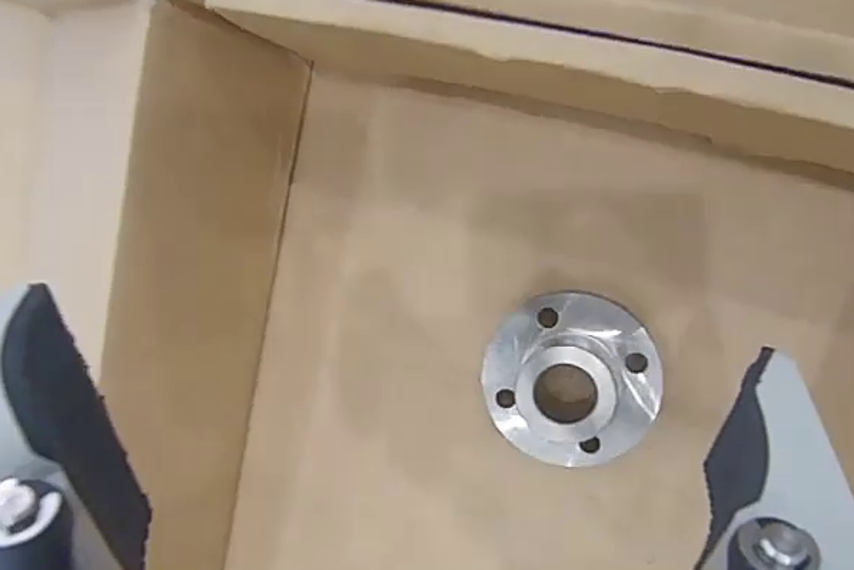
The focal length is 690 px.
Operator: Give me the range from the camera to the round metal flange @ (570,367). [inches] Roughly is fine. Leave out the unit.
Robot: 8
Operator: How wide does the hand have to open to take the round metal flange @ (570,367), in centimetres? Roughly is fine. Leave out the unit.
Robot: 6
